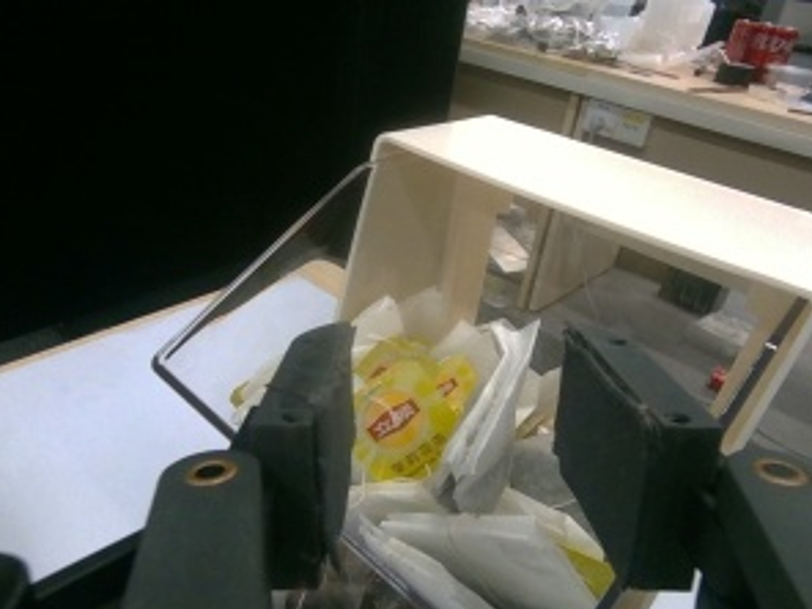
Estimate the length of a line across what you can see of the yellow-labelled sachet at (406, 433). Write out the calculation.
Physical size ≈ 3.0 cm
Opposite edges: (406, 360), (406, 475)
Size in the image = 475 - 360 = 115 px
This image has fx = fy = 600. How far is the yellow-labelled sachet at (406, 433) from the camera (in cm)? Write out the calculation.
Depth = focal length · physical size / size in the image = 600 · 3.0 / 115 = 15.7 cm
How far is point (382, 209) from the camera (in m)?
0.21
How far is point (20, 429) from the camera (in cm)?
40.1
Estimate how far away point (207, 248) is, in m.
1.20
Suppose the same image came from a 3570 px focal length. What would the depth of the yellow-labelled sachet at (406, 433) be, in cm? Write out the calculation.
Depth = focal length · physical size / size in the image = 3570 · 3.0 / 115 = 93.1 cm
